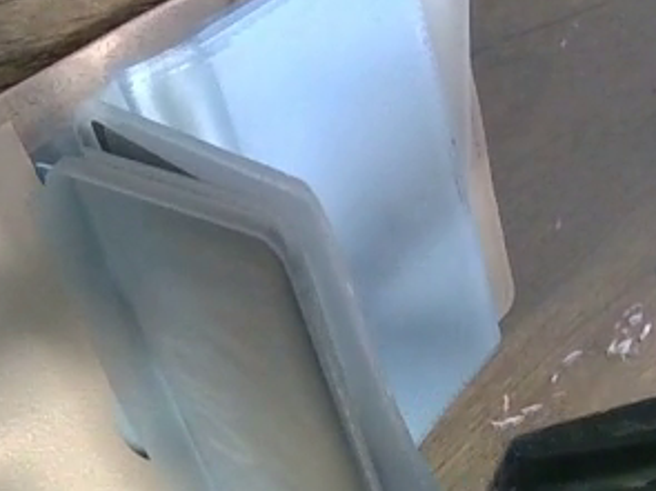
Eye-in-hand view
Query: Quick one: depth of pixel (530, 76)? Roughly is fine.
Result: 22 cm.
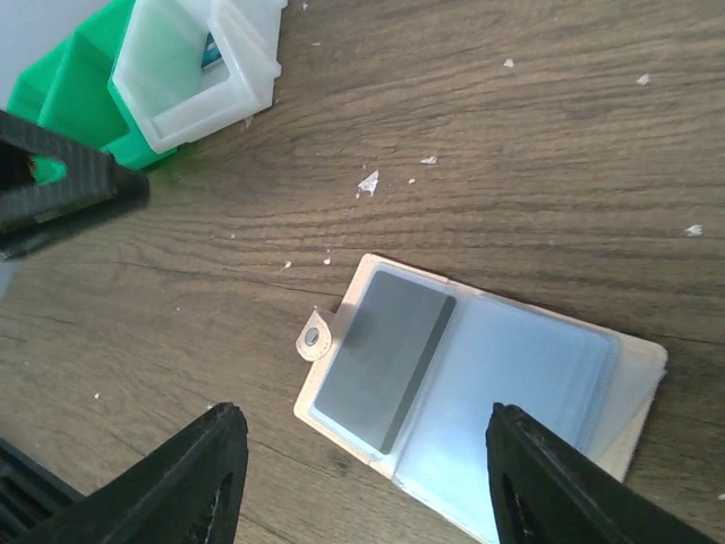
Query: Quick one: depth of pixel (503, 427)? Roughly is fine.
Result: 9 cm.
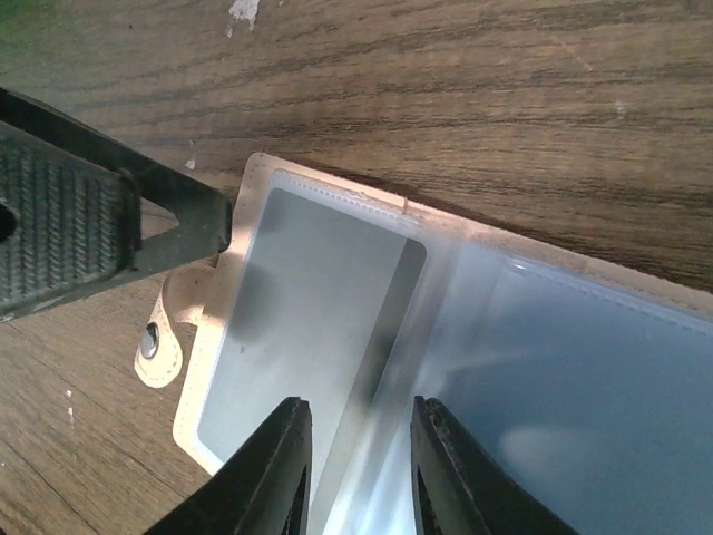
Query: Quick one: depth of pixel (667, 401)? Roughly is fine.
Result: 8 cm.
